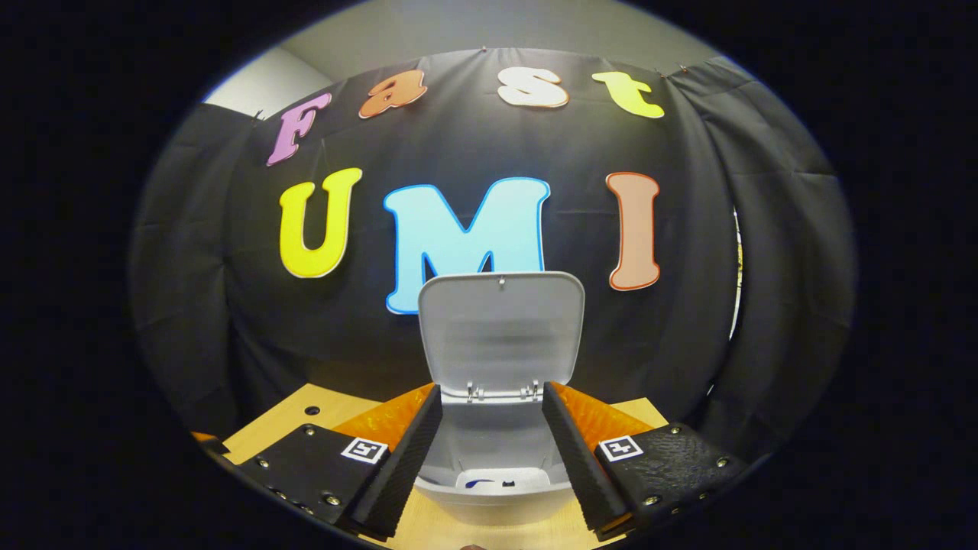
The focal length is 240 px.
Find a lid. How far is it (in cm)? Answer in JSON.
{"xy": [500, 319], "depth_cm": 26.7}
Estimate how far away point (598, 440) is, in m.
0.073
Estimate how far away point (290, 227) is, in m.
0.471
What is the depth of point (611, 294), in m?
0.484
